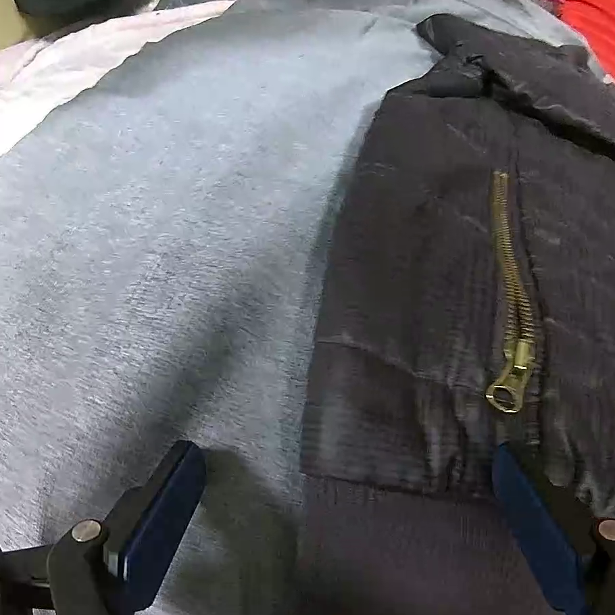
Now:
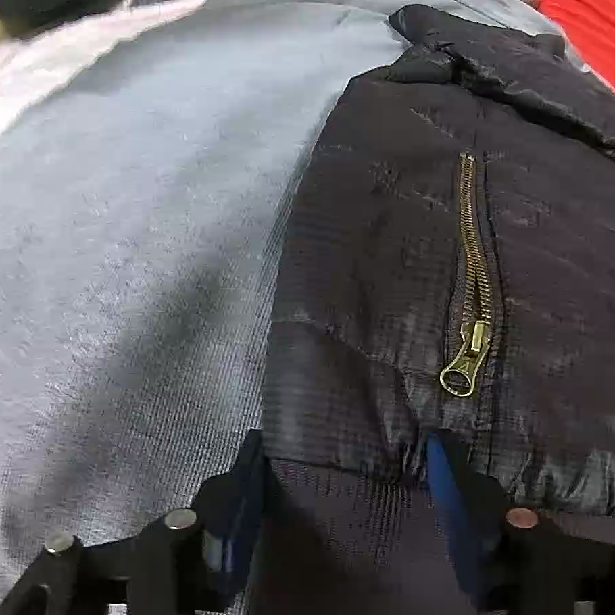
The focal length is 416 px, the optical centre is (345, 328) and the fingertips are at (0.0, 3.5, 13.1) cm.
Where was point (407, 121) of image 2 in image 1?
[443, 137]
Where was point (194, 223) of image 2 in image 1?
[237, 237]
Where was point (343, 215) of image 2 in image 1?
[386, 232]
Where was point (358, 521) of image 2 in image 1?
[407, 540]
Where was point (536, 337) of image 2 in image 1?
[573, 357]
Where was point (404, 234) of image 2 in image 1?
[446, 253]
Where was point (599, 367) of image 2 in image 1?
out of view
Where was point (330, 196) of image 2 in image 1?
[372, 213]
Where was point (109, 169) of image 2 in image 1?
[144, 178]
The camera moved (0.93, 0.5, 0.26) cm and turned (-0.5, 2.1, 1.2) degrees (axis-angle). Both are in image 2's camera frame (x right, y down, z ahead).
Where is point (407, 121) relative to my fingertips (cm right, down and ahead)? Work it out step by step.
Same point in image 1: (443, 137)
Lens distortion: too large to triangulate
Estimated depth: about 19.5 cm
Right of the camera: about 3.2 cm
Down from the camera: about -10.7 cm
From the fingertips = (right, down, depth) - fingertips = (3.2, -10.7, 19.5) - (0.0, 3.5, 13.1) = (3.2, -14.2, 6.4) cm
Between the fingers? no
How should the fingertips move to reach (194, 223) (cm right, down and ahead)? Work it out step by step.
Same point in image 1: (237, 237)
Lens distortion: too large to triangulate
Estimated depth: about 14.6 cm
Right of the camera: about -5.7 cm
Down from the camera: about -4.0 cm
From the fingertips = (right, down, depth) - fingertips = (-5.7, -4.0, 14.6) - (0.0, 3.5, 13.1) = (-5.7, -7.5, 1.5) cm
Between the fingers? no
